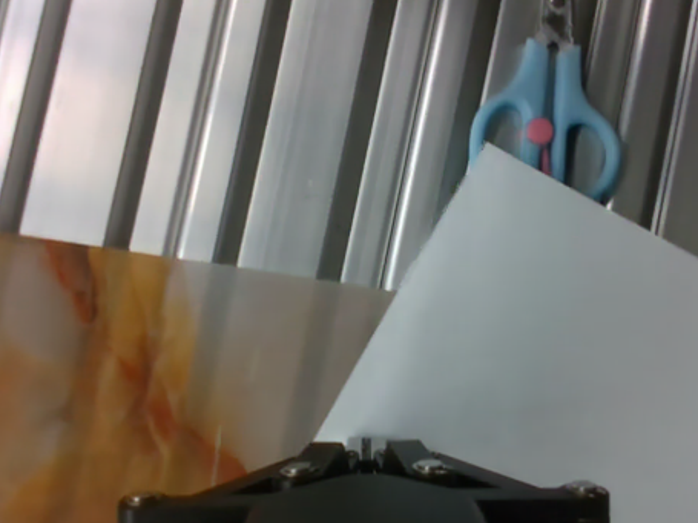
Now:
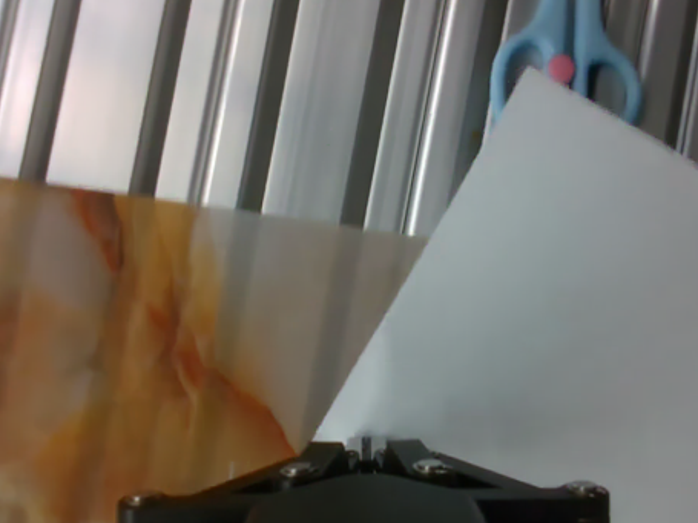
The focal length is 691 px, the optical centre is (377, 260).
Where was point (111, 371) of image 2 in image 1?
[81, 425]
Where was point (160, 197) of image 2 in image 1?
[134, 250]
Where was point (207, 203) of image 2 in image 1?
[183, 257]
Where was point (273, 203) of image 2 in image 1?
[249, 259]
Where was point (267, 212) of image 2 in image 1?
[243, 266]
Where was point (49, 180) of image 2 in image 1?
[23, 232]
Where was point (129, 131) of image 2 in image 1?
[105, 182]
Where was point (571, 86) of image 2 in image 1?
[548, 149]
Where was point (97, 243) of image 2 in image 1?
[70, 295]
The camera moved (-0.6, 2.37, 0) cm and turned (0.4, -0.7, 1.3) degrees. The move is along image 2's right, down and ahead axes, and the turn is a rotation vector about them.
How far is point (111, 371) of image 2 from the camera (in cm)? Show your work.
In image 1: (81, 425)
Lens distortion: small
With the camera's turn undone = (81, 425) rotated by (-0.4, 0.7, -1.3) degrees = (94, 436)
Shift in y = 436 - 371 = 65 px
Pixels from centre = 436 - 260 = 176 px
Depth = (focal length * move down - pixels from centre * move ahead) / shift = (691 * 2.37 - 176 * 0) / 65 = (1637.67 - 0) / 65 = 1637.67 / 65 = 25.2 cm
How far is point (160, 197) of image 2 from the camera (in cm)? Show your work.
In image 1: (134, 250)
Lens distortion: small
With the camera's turn undone = (134, 250) rotated by (-0.4, 0.7, -1.3) degrees = (143, 260)
Shift in y = 260 - 197 = 63 px
Pixels from centre = 260 - 260 = 0 px
Depth = (focal length * move down - pixels from centre * move ahead) / shift = (691 * 2.37 - 0 * 0) / 63 = (1637.67 - 0) / 63 = 1637.67 / 63 = 26.0 cm
